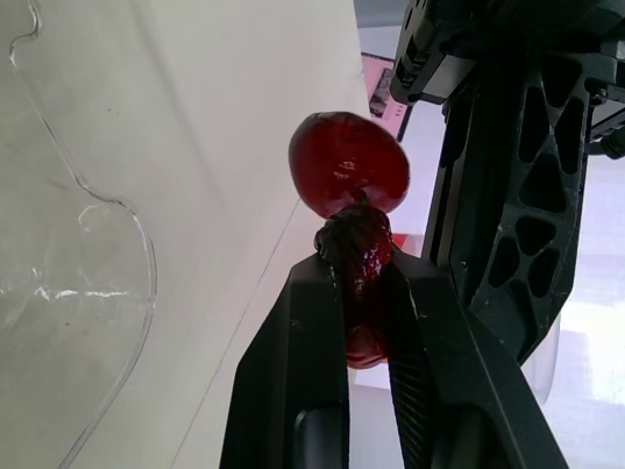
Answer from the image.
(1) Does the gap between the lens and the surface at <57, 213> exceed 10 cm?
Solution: Yes
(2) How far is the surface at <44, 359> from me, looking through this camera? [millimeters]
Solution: Maybe 205 mm.
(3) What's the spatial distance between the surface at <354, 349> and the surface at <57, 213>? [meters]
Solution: Around 0.176 m, point to point.
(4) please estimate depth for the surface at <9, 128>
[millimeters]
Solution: I'd say 185 mm.
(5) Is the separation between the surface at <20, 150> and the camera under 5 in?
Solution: No
